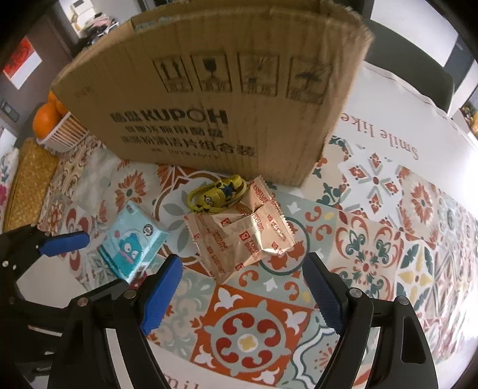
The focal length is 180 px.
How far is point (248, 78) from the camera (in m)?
0.067
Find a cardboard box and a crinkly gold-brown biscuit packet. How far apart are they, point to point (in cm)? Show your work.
Cardboard box: pixel (234, 87), depth ~ 7.4 cm
Crinkly gold-brown biscuit packet: pixel (231, 239), depth ~ 13.4 cm
Offset across the image ~ 8.1 cm
Depth offset = 13.4 - 7.4 = 6.0 cm
Distance = sqrt(offset across the image**2 + depth offset**2) = sqrt(8.1**2 + 6.0**2) = 10.1 cm
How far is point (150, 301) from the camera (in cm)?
6.8
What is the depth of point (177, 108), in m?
0.095
